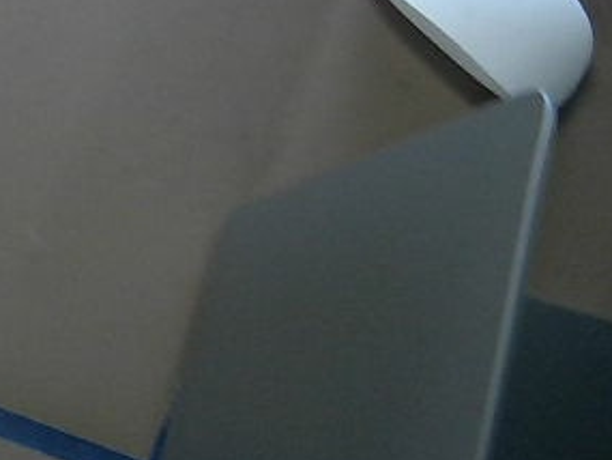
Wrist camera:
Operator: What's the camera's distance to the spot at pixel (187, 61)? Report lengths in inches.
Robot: 15.5
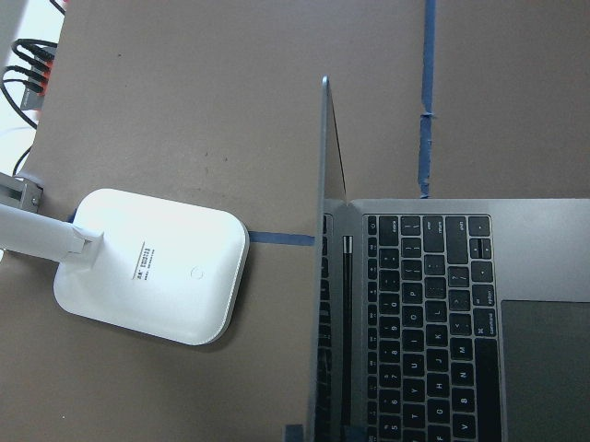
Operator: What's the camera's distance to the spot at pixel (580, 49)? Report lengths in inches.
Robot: 15.4
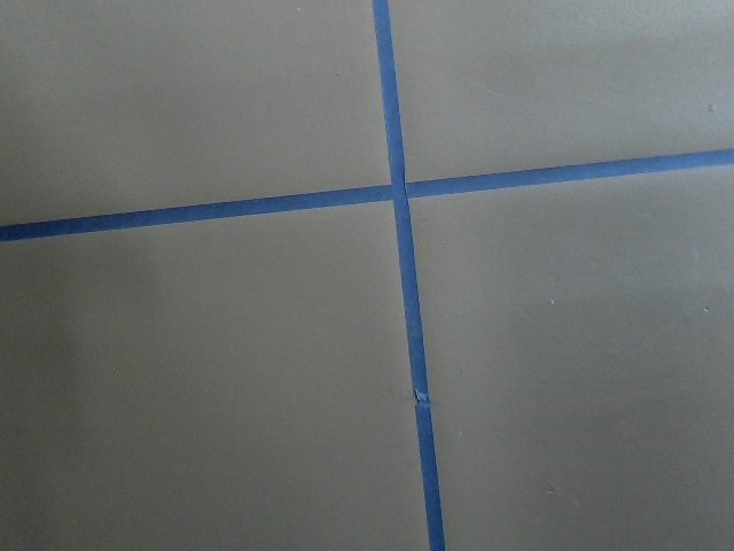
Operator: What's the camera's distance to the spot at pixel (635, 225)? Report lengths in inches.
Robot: 13.6
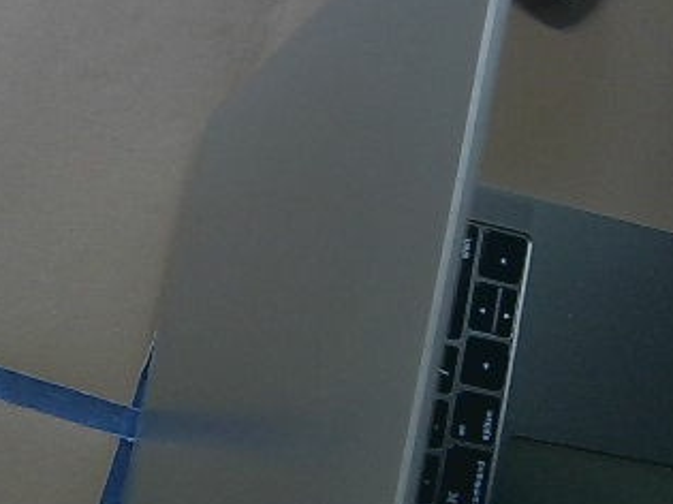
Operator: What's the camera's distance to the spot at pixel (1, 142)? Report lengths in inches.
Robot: 12.3
